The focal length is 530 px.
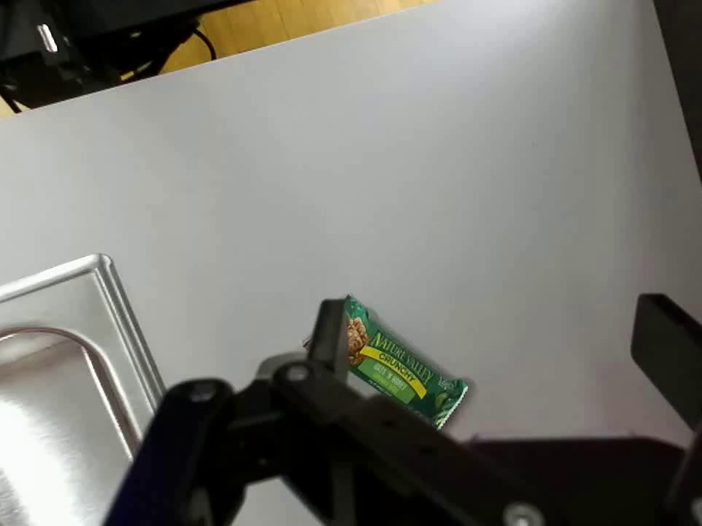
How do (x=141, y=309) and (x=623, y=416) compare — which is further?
(x=623, y=416)

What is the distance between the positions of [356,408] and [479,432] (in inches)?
16.22

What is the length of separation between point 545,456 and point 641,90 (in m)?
0.50

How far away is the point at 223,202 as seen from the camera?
427mm

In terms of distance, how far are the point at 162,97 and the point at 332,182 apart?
14.2 centimetres

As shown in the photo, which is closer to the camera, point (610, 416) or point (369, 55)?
point (369, 55)

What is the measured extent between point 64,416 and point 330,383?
0.39 metres

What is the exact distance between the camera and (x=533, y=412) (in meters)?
0.48

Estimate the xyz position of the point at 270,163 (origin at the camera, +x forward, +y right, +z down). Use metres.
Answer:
(0.431, -0.063, -0.080)

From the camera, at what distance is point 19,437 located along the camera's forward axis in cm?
41.9

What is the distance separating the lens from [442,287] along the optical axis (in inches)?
18.03

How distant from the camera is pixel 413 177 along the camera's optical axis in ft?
1.47

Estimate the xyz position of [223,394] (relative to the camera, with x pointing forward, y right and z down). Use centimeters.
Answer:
(10.9, -2.5, 2.6)

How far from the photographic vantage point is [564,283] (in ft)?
1.56

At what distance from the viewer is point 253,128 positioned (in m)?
0.43

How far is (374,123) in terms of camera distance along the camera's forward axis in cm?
44.2

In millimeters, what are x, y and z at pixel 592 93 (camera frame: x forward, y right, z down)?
(470, 220, -155)

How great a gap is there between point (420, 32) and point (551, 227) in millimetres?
205

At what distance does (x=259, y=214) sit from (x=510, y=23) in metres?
0.27

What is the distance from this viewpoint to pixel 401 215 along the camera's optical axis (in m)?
0.45
